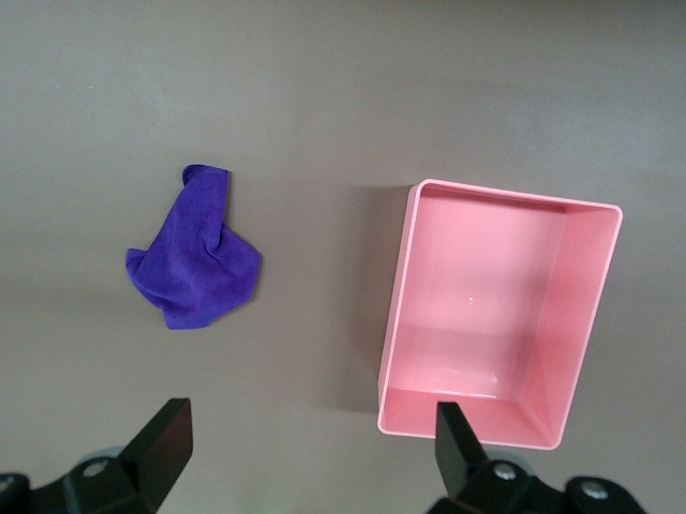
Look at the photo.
[request] What's the distance to the point at (625,189) from the camera position, in cm? No need to be exact. Number only.
[reply] 56
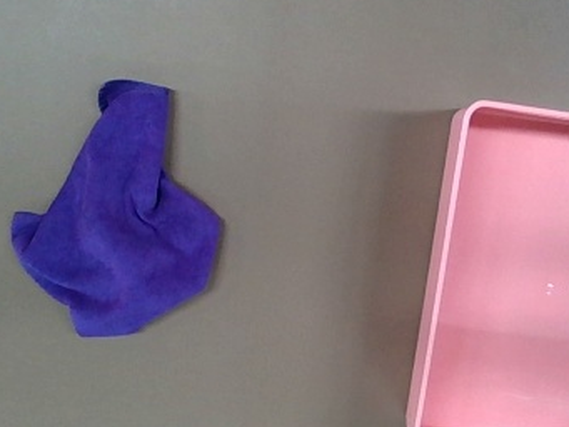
[request] What's the distance to the point at (553,107) from the camera position, in cm? No need to be exact. Number only.
[reply] 54
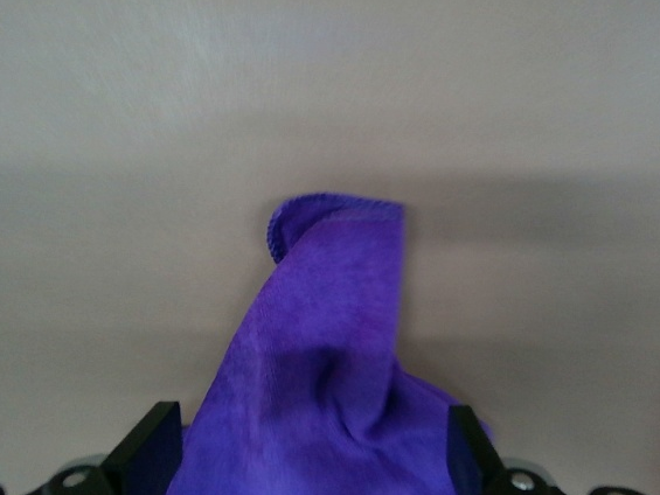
[request] What's the distance to the point at (585,158) from the camera position, in cm? No need to be exact. Number only.
[reply] 19
